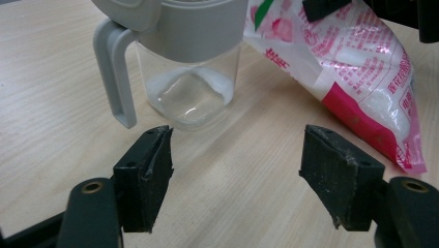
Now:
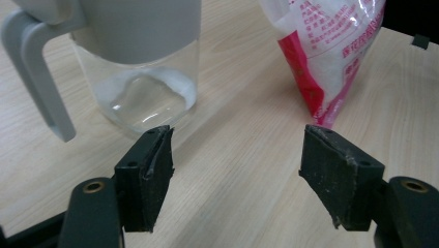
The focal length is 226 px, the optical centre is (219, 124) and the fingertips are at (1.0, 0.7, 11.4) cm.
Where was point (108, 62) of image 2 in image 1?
[167, 60]
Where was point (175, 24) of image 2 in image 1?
[224, 31]
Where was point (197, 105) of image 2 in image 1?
[233, 101]
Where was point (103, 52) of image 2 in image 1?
[165, 51]
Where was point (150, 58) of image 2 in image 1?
[200, 59]
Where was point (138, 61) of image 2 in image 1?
[193, 61]
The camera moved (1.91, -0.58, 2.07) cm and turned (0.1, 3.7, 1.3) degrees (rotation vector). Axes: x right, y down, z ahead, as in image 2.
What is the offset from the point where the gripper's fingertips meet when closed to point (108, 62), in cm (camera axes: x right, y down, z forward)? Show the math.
Match in image 1: (167, 60)
Lens distortion: small
Corrected for the turn = (167, 60) rotated by (-0.1, -3.7, -1.3) degrees = (150, 61)
Disparity in x = 150 - 108 = 42 px
Pixels from centre = 150 - 219 = -69 px
Depth = (focal length * move right - pixels from centre * move ahead) / disparity = (226 * 1.91 - (-69) * 2.07) / 42 = (431.66 - (-142.83)) / 42 = 574.49 / 42 = 13.7 cm
Right of the camera = (x - centre x) * depth / focal length = (108 - 219) * 13.7 / 226 = -6.7 cm
Down from the camera = (y - centre y) * depth / focal length = (62 - 124) * 13.7 / 226 = -3.8 cm
From the fingertips = (right, down, depth) - fingertips = (-6.7, -3.8, 13.7) - (1.0, 0.7, 11.4) = (-7.7, -4.5, 2.3) cm
If I closed now, would that point be between the fingertips? no
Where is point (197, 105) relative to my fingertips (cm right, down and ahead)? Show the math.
Match in image 1: (233, 101)
Lens distortion: small
Corrected for the turn = (233, 101) rotated by (-0.1, -3.7, -1.3) degrees = (218, 101)
Disparity in x = 218 - 197 = 21 px
Pixels from centre = 218 - 219 = -1 px
Depth = (focal length * move right - pixels from centre * move ahead) / disparity = (226 * 1.91 - (-1) * 2.07) / 21 = (431.66 - (-2.07)) / 21 = 433.73 / 21 = 20.7 cm
Right of the camera = (x - centre x) * depth / focal length = (197 - 219) * 20.7 / 226 = -2.0 cm
Down from the camera = (y - centre y) * depth / focal length = (105 - 124) * 20.7 / 226 = -1.7 cm
From the fingertips = (right, down, depth) - fingertips = (-2.0, -1.7, 20.7) - (1.0, 0.7, 11.4) = (-3.0, -2.4, 9.3) cm
If I closed now, would that point be between the fingertips? no
